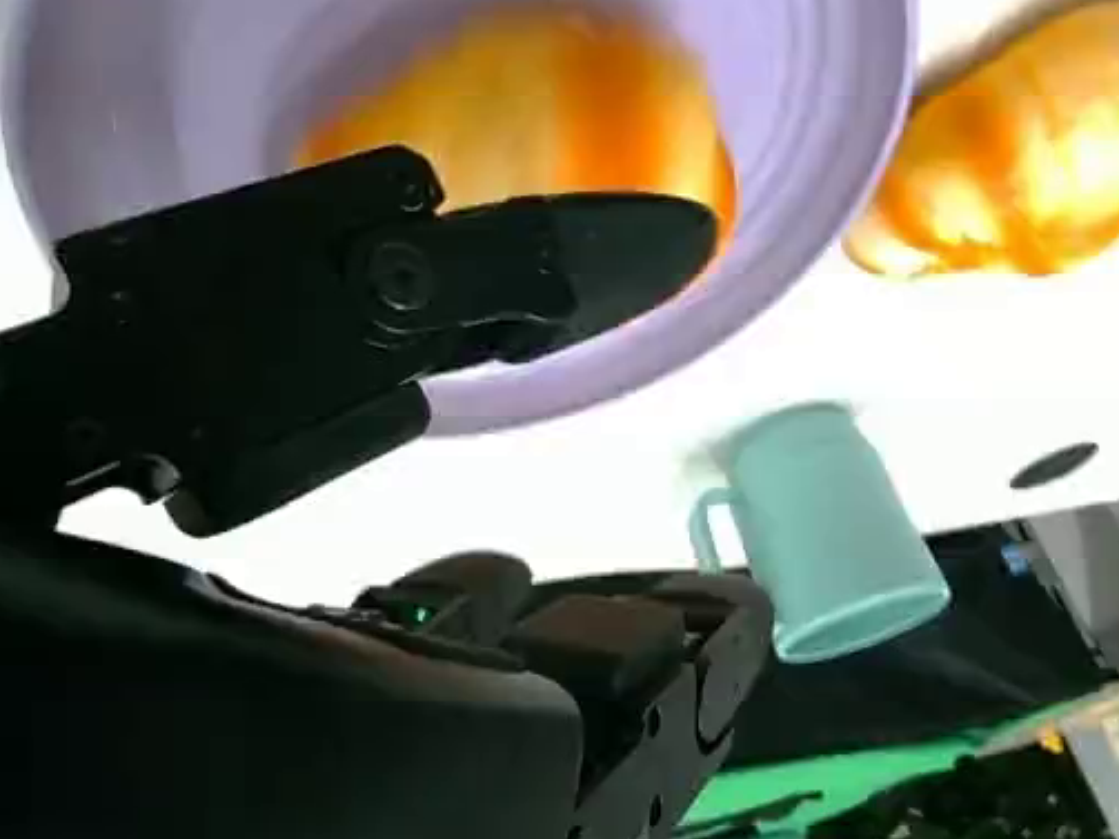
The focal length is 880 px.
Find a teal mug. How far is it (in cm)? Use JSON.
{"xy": [839, 559], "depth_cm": 35.3}
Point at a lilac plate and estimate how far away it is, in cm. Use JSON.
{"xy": [167, 74], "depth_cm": 17.3}
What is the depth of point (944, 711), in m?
0.89
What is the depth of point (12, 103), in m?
0.15
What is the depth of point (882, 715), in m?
0.86
